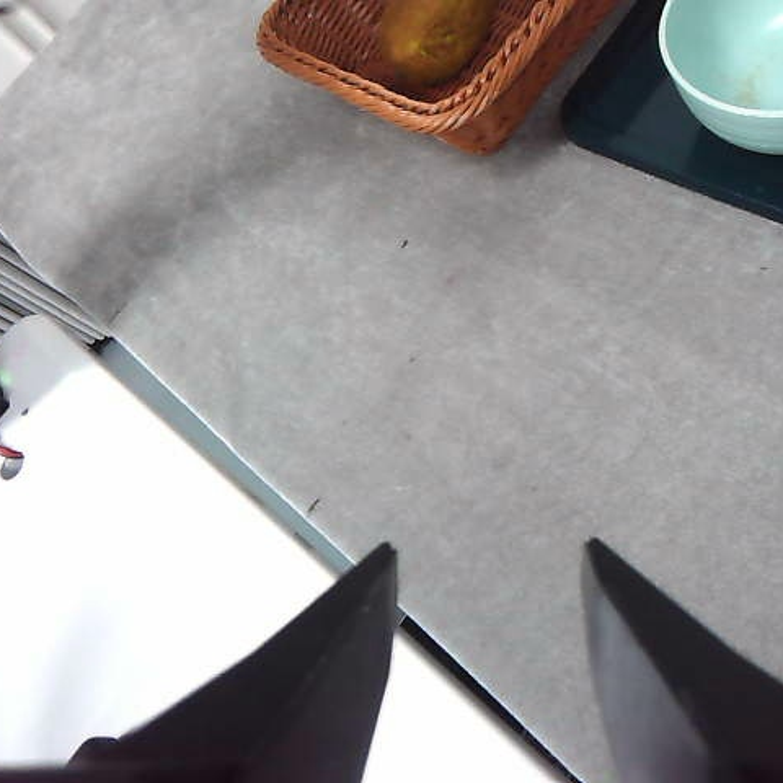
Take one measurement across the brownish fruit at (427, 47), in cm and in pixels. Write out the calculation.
Real size ≈ 6.1 cm
Edge pixels: (379, 47), (482, 47)
Size in pixels = 482 - 379 = 103 px
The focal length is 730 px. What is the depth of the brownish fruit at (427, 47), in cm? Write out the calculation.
Depth = focal length × real size / size in pixels = 730 × 6.1 / 103 = 43.2 cm
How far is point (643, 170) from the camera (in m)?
0.388
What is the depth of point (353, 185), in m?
0.461
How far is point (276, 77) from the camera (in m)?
0.531
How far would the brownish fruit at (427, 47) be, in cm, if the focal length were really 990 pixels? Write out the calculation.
Depth = focal length × real size / size in pixels = 990 × 6.1 / 103 = 58.6 cm
